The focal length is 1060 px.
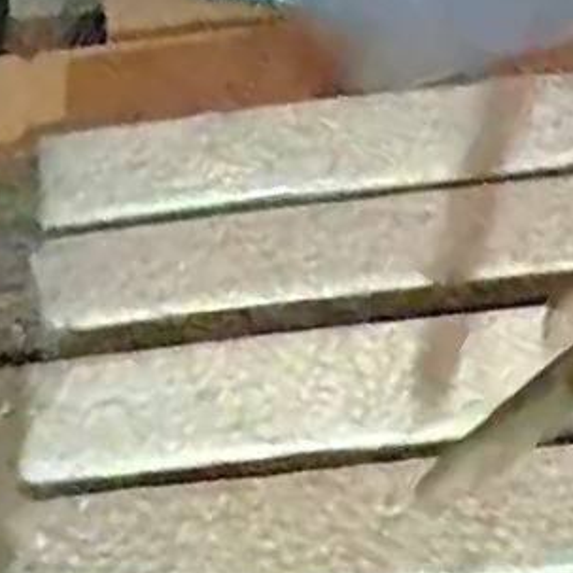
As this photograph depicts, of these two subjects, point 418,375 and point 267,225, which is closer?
point 418,375

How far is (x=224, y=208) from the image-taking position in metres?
0.62

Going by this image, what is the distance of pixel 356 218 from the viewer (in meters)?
0.60

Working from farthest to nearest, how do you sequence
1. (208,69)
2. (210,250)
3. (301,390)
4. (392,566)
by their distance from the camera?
(208,69), (210,250), (301,390), (392,566)

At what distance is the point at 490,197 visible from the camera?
23.79 inches

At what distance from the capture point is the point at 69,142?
64.9cm

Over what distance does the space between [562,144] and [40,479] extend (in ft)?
1.14

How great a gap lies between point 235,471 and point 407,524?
0.09m

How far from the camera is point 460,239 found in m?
0.59

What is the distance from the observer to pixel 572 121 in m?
0.62

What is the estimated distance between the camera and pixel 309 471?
51.4 cm

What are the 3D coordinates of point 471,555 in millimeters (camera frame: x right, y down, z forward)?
(86, 124, 481)

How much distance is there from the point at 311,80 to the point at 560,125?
189mm

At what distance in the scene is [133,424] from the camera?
533 millimetres

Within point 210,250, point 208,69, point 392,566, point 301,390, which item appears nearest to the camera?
point 392,566

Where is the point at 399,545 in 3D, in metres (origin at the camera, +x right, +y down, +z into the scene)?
(0.053, 0.120, 0.486)

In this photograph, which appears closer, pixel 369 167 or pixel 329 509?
pixel 329 509

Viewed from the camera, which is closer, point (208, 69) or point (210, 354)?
point (210, 354)

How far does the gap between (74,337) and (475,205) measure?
0.23 meters

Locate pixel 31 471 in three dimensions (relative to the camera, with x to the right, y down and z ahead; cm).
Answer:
(-12.4, 9.1, 53.0)

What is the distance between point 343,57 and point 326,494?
34.8cm

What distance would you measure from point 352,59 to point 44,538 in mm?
396

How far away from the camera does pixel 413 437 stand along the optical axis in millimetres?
517
